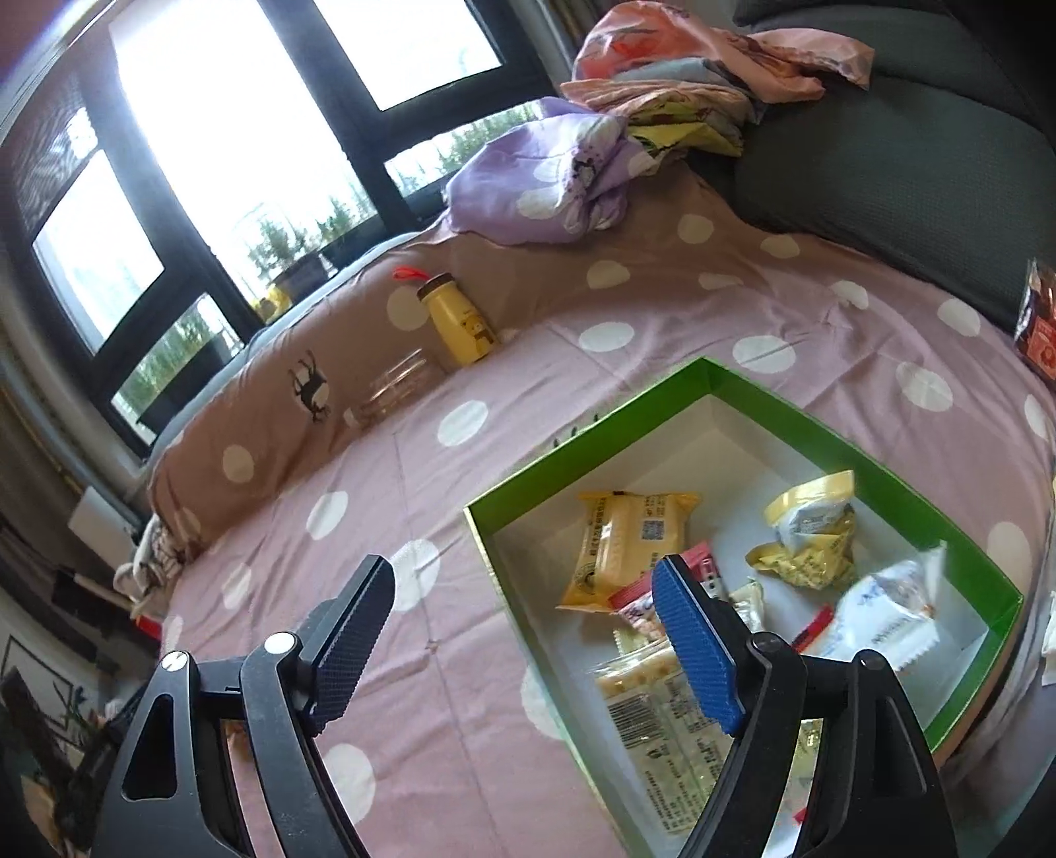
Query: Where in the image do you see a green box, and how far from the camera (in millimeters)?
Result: 713,369, 259mm
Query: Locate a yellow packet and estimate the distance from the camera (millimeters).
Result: 624,551, 232mm
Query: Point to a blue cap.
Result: Blue cap not found.
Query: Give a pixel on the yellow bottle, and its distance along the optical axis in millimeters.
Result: 458,324, 544mm
